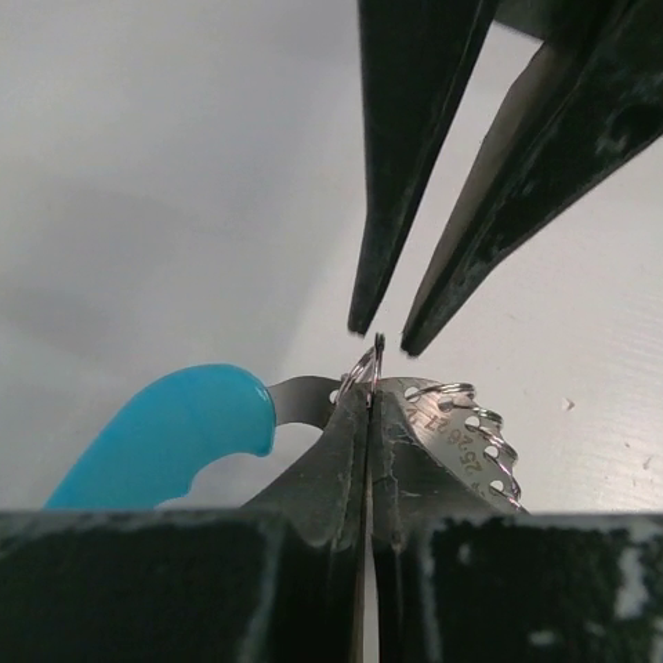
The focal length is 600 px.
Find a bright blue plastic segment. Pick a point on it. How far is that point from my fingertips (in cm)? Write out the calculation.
Where the fingertips would meet: pixel (370, 406), depth ≈ 14.9 cm
Bright blue plastic segment: pixel (200, 417), depth ≈ 15.9 cm
Forward = object depth − fingertip depth = 15.9 − 14.9 = 1.0 cm
Right of the fingertips ≈ -4.5 cm
Down from the fingertips ≈ 0.4 cm
Straight-line distance = √(forward² + right² + down²) = √(1.0² + (-4.5)² + 0.4²) = 4.6 cm
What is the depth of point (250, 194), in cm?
29.6
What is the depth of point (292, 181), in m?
0.301
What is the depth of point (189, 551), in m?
0.032
